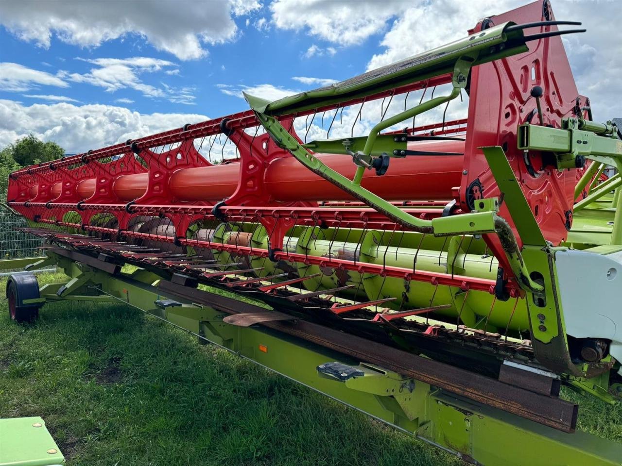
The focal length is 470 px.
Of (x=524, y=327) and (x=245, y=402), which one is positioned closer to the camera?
(x=524, y=327)

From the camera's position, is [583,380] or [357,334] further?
[357,334]

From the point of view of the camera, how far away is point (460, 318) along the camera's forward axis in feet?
9.53

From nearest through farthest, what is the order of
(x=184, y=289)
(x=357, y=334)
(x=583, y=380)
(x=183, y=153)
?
1. (x=583, y=380)
2. (x=357, y=334)
3. (x=184, y=289)
4. (x=183, y=153)

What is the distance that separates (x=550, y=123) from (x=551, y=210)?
45 cm

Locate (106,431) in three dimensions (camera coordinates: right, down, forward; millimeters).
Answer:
(-1676, 1625, 3854)

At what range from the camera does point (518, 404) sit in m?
2.19

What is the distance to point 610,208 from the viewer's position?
435cm

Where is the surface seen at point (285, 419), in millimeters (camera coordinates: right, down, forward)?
(-221, 1589, 4004)

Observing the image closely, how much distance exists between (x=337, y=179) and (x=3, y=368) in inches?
199

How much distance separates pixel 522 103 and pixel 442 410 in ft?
5.14

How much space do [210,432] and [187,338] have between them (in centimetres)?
242

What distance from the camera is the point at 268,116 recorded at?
2.47 meters

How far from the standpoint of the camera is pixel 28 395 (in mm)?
4535

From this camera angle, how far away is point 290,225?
3.24m

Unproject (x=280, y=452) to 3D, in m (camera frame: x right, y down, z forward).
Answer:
(-0.23, 1.65, 3.53)

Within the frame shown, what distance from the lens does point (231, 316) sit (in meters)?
3.18

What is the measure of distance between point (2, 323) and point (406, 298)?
6331 mm

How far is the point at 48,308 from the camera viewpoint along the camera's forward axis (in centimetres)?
758

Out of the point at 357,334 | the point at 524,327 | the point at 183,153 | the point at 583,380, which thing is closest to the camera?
the point at 583,380

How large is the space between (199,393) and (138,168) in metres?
3.79

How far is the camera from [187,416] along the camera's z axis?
404cm

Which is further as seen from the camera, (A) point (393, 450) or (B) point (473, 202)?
(A) point (393, 450)
